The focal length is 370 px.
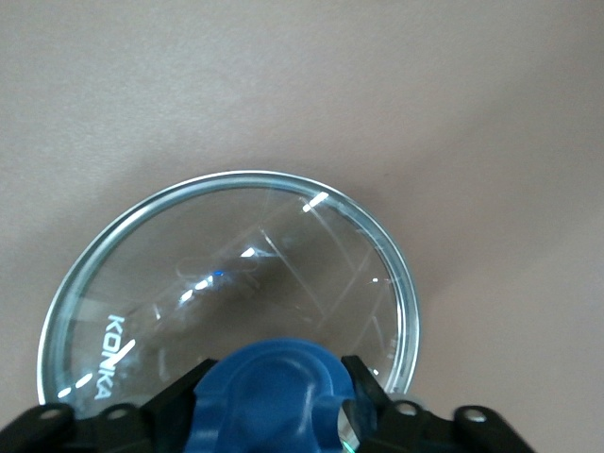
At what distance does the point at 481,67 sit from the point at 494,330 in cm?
14.8

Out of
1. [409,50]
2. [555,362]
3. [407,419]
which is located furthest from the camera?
[555,362]

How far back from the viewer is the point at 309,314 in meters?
0.189

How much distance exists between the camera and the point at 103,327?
0.562ft

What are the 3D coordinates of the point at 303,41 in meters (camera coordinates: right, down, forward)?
(-0.001, -0.084, 0.161)

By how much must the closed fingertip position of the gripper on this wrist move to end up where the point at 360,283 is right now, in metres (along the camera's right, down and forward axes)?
(0.040, -0.034, 0.028)

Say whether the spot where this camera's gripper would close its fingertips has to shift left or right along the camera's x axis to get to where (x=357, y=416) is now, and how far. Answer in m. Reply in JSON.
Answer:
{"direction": "right", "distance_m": 0.027}

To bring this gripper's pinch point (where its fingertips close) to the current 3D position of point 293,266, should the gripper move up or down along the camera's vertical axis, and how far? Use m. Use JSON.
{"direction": "up", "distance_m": 0.044}

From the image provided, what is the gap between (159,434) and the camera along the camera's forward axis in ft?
0.300

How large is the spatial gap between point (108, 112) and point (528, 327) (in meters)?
0.253

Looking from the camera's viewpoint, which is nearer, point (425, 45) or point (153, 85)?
point (153, 85)

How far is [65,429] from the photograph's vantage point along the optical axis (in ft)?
0.317

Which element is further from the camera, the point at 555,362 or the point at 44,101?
the point at 555,362

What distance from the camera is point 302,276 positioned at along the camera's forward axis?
18.4cm

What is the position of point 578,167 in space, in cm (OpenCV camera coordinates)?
(16.1, -3.7, 21.3)

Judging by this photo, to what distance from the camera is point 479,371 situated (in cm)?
21.8

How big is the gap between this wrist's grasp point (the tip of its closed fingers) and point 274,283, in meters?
0.040

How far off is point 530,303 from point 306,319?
0.457ft

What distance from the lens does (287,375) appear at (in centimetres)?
13.2

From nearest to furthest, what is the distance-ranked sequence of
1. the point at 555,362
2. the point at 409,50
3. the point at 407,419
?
1. the point at 407,419
2. the point at 409,50
3. the point at 555,362

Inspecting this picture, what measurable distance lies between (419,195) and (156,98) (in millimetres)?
131

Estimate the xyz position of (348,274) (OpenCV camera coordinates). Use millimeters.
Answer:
(23, 22, 189)

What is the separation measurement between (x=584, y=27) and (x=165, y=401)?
269mm

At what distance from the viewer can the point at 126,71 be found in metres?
0.145

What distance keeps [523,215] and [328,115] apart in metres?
0.128

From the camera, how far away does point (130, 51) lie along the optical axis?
14.5cm

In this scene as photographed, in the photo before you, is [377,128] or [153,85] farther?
[377,128]
